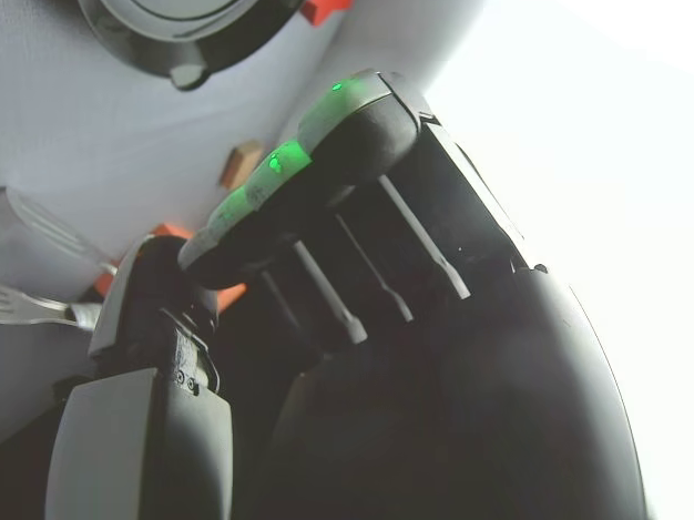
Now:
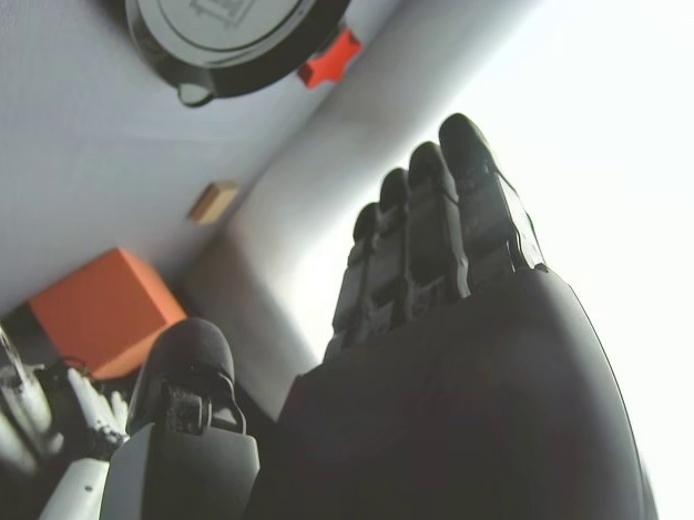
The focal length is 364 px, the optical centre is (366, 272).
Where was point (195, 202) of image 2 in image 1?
[222, 169]
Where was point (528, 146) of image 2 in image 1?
[585, 56]
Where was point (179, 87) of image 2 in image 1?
[170, 75]
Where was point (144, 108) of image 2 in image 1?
[143, 97]
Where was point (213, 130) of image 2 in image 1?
[220, 97]
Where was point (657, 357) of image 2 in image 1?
out of view
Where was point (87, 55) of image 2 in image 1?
[66, 66]
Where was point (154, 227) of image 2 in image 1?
[189, 200]
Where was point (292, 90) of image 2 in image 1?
[297, 32]
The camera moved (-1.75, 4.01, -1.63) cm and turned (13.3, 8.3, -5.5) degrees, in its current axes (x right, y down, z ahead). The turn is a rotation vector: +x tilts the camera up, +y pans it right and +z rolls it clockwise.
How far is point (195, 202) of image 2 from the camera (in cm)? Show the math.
Same point in image 1: (222, 169)
Lens distortion: small
With the camera's turn undone = (222, 169) rotated by (-13.3, -8.3, 5.5) degrees = (172, 236)
Shift in y = 236 - 202 = 34 px
Pixels from centre = 236 - 272 = -36 px
Depth = (focal length * move down - pixels from centre * move ahead) / shift = (364 * 4.01 - (-36) * (-1.63)) / 34 = (1459.64 - 58.68) / 34 = 1400.96 / 34 = 41.2 cm
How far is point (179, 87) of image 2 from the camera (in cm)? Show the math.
Same point in image 1: (170, 75)
Lens distortion: small
With the camera's turn undone = (170, 75) rotated by (-13.3, -8.3, 5.5) degrees = (137, 143)
Shift in y = 143 - 87 = 56 px
Pixels from centre = 143 - 272 = -129 px
Depth = (focal length * move down - pixels from centre * move ahead) / shift = (364 * 4.01 - (-129) * (-1.63)) / 56 = (1459.64 - 210.27) / 56 = 1249.37 / 56 = 22.3 cm
